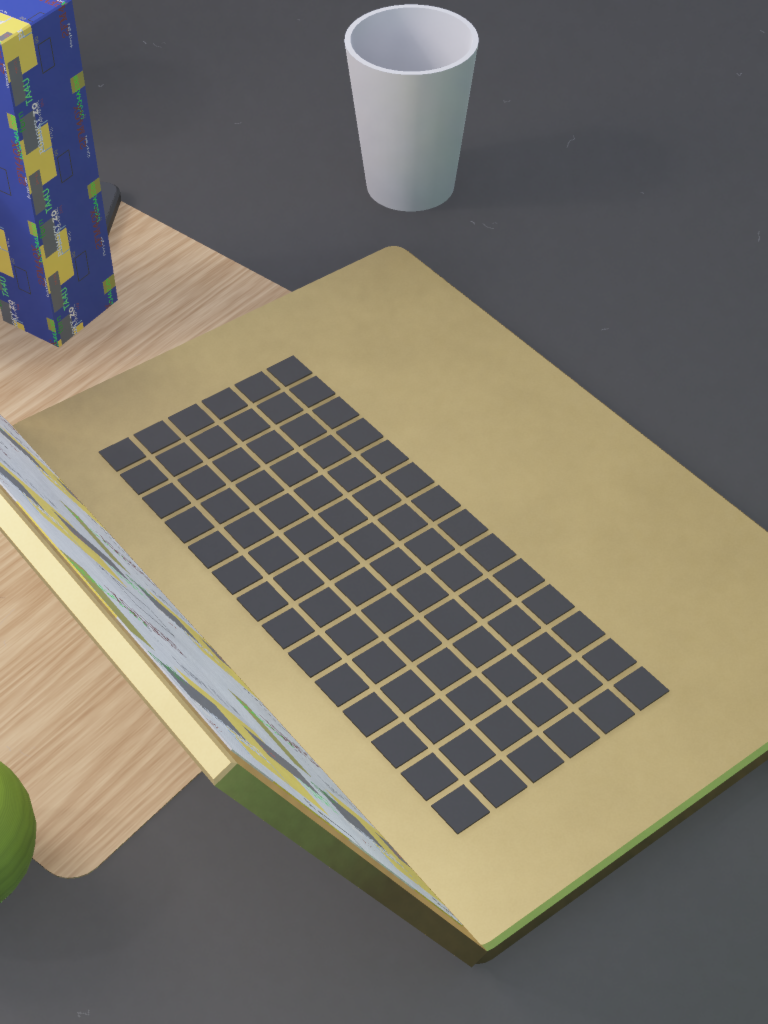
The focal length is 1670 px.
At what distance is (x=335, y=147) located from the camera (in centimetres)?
97.3

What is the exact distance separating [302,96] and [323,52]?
51 mm

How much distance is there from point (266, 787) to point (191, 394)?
395mm

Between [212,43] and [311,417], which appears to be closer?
[311,417]

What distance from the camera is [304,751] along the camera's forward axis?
0.644 meters

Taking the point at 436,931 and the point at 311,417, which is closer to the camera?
the point at 436,931

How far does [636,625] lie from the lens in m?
0.704

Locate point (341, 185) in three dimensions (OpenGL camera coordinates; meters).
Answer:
(-0.024, 0.185, -0.947)

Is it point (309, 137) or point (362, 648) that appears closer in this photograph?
point (362, 648)

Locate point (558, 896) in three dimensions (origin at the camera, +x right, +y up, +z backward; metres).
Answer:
(0.064, -0.141, -0.616)

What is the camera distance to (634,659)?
0.690 metres

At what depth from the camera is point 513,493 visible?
759mm

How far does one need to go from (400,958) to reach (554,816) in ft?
0.263

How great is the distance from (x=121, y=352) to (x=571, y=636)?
28.9cm

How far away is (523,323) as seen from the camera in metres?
0.862

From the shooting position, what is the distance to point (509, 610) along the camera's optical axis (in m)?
0.709

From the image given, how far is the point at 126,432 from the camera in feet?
2.586
